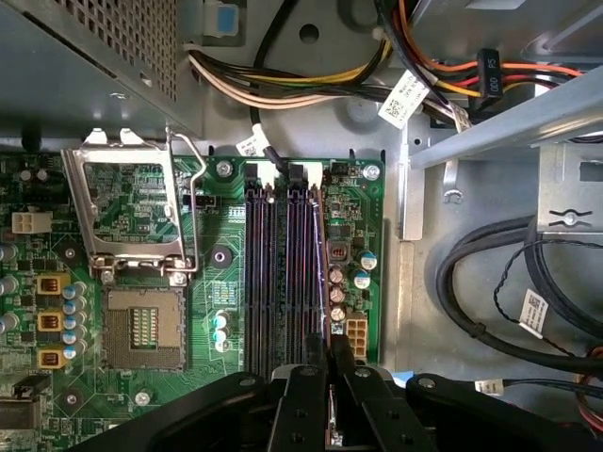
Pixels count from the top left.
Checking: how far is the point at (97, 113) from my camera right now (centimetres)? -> 13.5
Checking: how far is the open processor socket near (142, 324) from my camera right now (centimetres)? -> 18.5
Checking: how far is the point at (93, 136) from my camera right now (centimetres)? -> 15.3
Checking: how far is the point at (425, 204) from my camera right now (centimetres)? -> 19.8
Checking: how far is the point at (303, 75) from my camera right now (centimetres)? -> 18.9
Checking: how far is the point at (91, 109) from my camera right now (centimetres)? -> 13.0
